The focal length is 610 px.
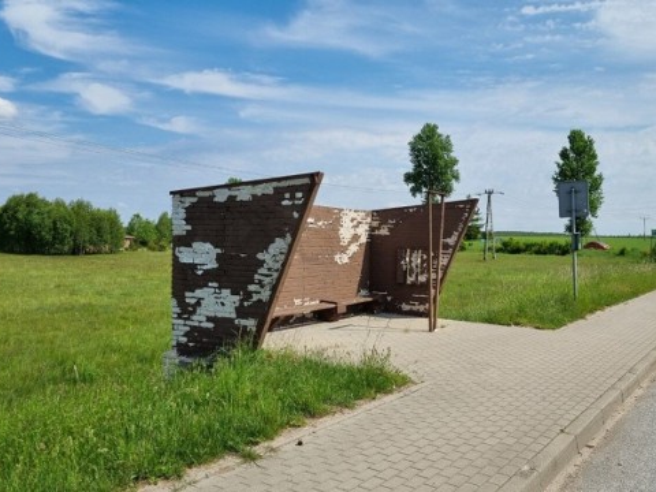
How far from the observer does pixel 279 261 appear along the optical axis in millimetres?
7360

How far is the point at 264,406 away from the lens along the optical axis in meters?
5.01

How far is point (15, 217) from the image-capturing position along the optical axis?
63.9 metres

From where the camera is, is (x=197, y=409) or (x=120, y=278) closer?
(x=197, y=409)

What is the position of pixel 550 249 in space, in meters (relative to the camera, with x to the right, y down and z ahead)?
(25.54, 0.39, 69.19)

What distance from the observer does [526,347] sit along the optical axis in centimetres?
887

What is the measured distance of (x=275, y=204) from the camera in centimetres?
747

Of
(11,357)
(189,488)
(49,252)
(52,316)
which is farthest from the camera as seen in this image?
(49,252)

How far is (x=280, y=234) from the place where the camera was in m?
7.36

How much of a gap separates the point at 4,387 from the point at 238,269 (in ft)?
11.6

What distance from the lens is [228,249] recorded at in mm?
7879

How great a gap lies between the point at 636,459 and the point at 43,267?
4014cm

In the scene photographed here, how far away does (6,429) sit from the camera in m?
4.52

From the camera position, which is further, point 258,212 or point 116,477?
point 258,212

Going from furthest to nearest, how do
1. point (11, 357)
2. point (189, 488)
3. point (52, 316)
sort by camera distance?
point (52, 316) > point (11, 357) > point (189, 488)

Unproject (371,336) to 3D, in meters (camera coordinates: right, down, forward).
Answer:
(0.68, 1.42, 9.50)

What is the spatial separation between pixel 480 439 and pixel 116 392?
323 cm

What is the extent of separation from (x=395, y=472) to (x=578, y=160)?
6270 centimetres

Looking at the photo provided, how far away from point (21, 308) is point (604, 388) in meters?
15.7

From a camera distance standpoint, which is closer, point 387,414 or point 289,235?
point 387,414

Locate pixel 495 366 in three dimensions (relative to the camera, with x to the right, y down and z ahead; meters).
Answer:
(2.08, 1.51, 7.52)

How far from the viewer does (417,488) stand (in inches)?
150

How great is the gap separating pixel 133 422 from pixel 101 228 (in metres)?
64.5
